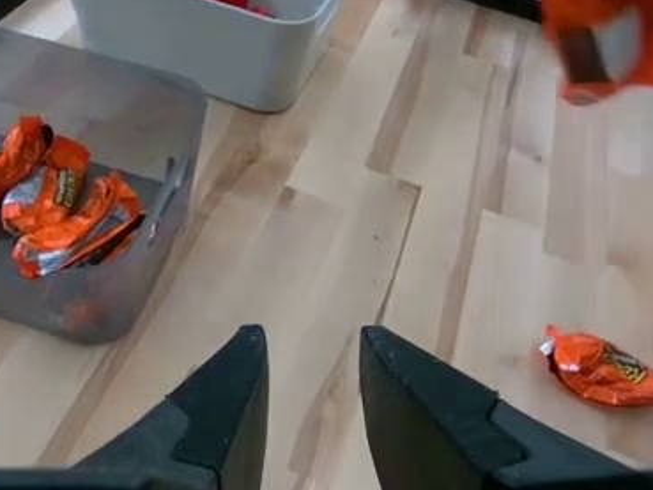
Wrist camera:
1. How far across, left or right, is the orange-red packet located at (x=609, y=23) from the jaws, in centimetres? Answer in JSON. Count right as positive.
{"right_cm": 11.1}
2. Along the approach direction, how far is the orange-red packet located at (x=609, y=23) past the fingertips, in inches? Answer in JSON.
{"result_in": 4.7}
